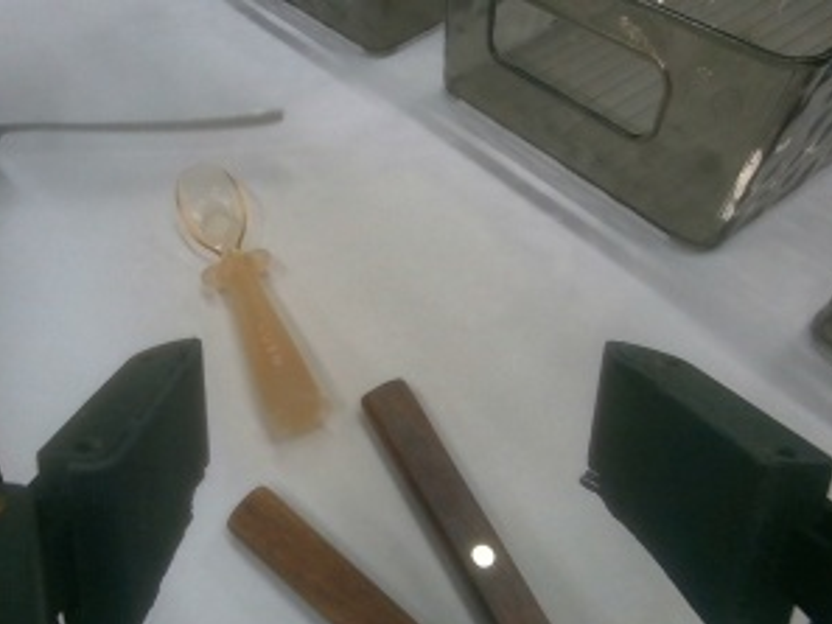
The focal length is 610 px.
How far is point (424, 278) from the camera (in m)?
0.23
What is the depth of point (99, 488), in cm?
6.4
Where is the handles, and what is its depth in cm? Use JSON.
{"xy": [452, 516], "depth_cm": 17.0}
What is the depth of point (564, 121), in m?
0.24
